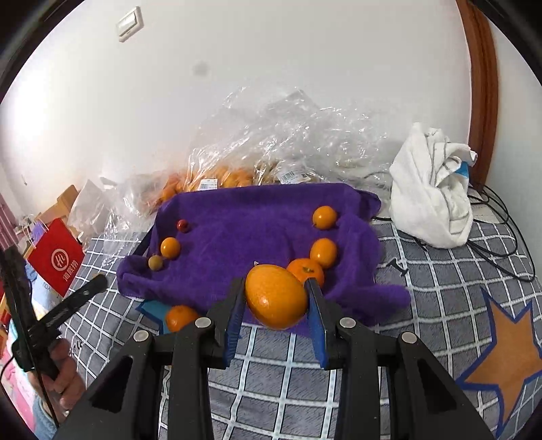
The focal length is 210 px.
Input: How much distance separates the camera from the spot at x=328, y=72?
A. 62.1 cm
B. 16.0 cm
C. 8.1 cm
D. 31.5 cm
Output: D.
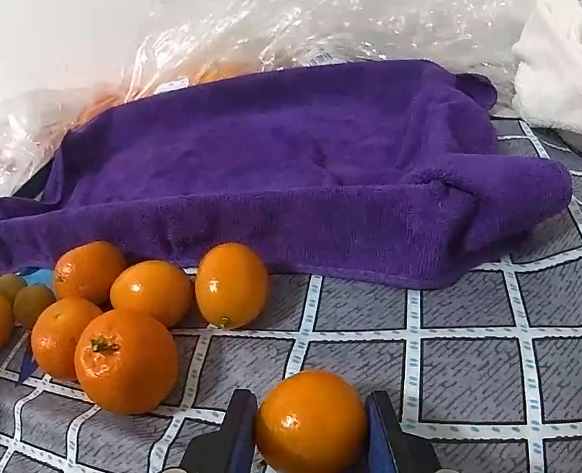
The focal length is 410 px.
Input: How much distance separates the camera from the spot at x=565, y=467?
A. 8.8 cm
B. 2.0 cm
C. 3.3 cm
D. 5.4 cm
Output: A.
